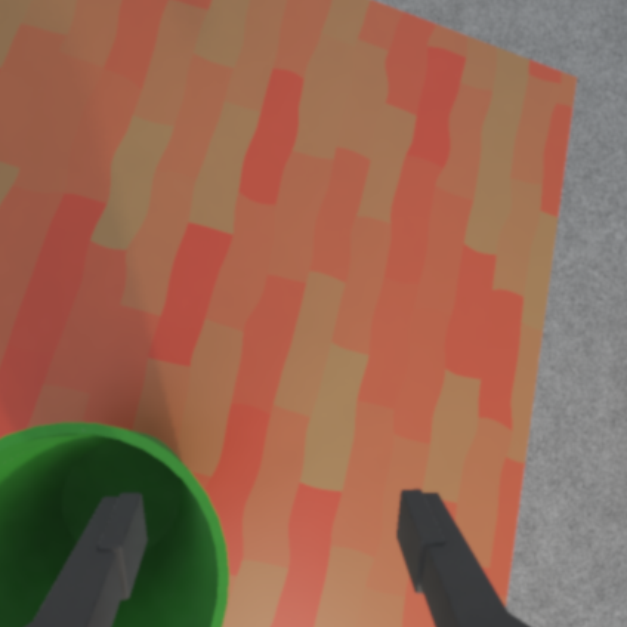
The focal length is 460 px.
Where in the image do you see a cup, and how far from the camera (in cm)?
[19,544], 16.3 cm

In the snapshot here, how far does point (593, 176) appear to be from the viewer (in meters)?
1.271

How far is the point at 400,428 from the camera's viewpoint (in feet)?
0.832

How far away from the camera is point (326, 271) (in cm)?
25.6

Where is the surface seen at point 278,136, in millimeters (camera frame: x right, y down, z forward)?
(-20, -100, 261)

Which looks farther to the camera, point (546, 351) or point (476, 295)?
point (546, 351)

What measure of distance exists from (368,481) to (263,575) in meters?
0.071

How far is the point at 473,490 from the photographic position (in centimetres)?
25.9

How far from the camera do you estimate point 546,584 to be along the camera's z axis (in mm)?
1066

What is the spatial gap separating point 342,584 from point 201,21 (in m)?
0.315

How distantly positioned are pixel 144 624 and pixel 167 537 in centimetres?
5.3

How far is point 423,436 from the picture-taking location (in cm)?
25.6

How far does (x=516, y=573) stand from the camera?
3.451 ft

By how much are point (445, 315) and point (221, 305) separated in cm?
12.8

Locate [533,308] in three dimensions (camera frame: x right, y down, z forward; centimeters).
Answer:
(13.0, -0.3, 28.6)

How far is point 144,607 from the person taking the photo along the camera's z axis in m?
0.164
